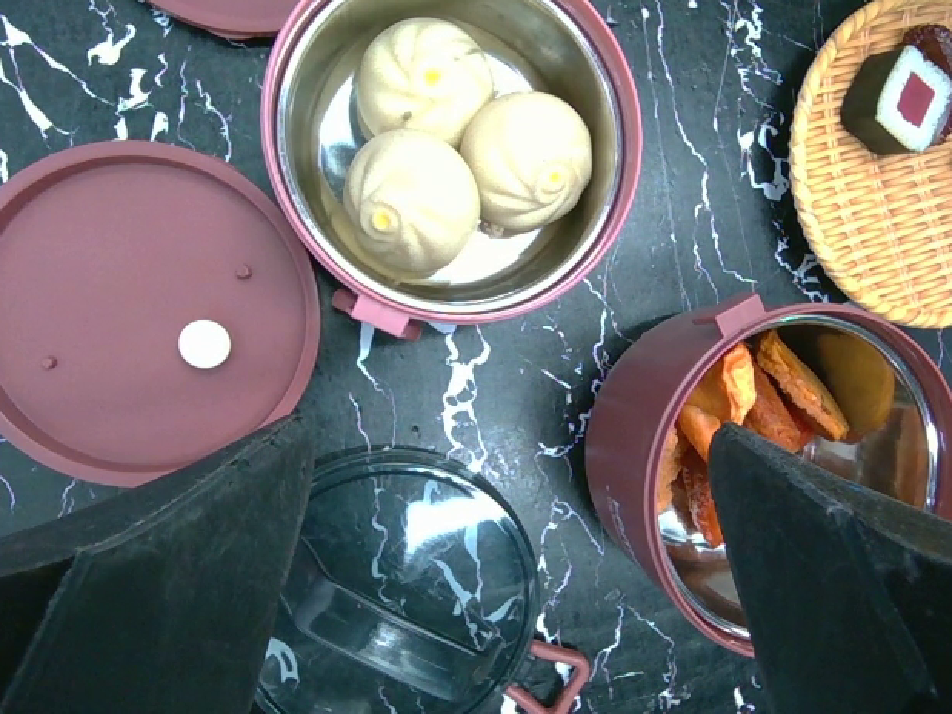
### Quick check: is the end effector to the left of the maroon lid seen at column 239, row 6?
no

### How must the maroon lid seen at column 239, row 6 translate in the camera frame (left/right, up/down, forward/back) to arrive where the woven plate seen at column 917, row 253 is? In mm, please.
right: 339 mm, then down: 94 mm, then forward: 81 mm

